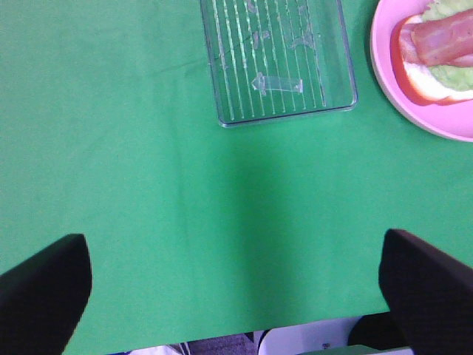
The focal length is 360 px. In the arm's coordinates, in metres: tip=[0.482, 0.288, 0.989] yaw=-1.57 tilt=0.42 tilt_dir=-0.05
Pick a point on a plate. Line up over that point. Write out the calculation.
Plate: pixel (451, 122)
Where the gripper would land: (223, 205)
Error right in the picture ≈ 0.236 m
Error up in the picture ≈ 0.091 m
Picture right, in the arm's axes = (cos(yaw), sin(yaw)) = (cos(-1.57), sin(-1.57)) = (0.001, -1.000)
Picture up, in the arm's axes = (-sin(yaw), cos(yaw)) = (1.000, 0.001)
Move = error right × picture right + error up × picture up = 0.236 × (0.001, -1.000) + 0.091 × (1.000, 0.001) = (0.091, -0.236) m
Target = tip + move = (0.482, 0.288) + (0.091, -0.236) = (0.573, 0.052) m
Distance to move = √(0.091² + (-0.236)²) = 0.253 m
Already lined up (within 0.02 m)? 0.253 ≥ 0.02, so no
